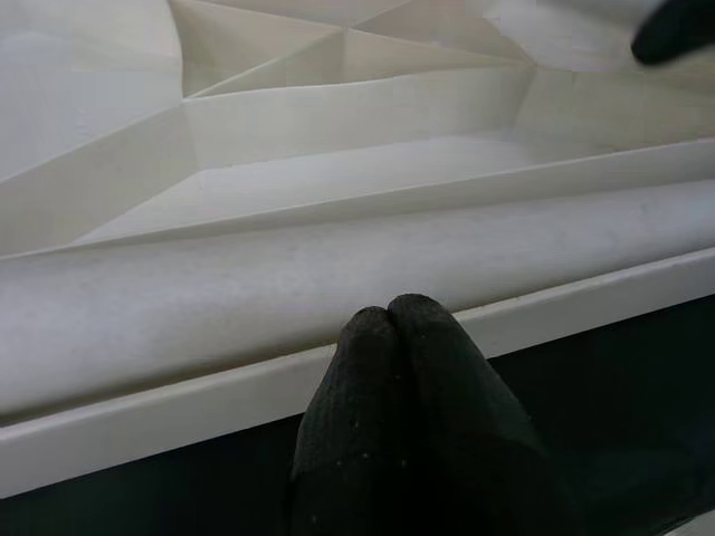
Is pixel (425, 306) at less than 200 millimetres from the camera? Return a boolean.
true
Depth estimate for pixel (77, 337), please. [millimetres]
around 110 millimetres
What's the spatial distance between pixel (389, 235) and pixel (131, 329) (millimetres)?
around 73 millimetres
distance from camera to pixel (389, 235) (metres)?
around 0.136 metres
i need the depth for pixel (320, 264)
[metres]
around 0.126 metres
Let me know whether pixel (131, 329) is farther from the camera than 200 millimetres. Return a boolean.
false
